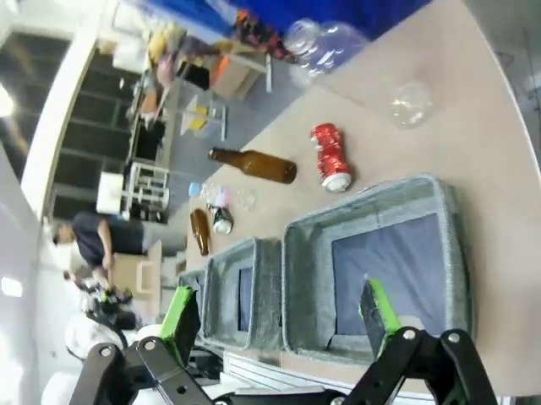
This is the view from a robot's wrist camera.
Operator: If a push sent the crushed red can at (335, 173) sliding away from the dark can at (222, 221), which direction would it head from the camera's viewpoint, right or left?
Robot: right
Operator: If the crushed red can at (335, 173) were spun around to face directly toward the dark can at (222, 221), which side of the picture would it be facing, right or left?
Robot: left
Operator: If this scene were split into depth-ordered layers for compositing, would the layer for the crushed red can at (335, 173) sit above the layer for the dark can at (222, 221)?
Robot: yes
Operator: If the two objects were actually the same size, which would look bigger in the image, the dark can at (222, 221) or the crushed red can at (335, 173)?
Robot: the crushed red can
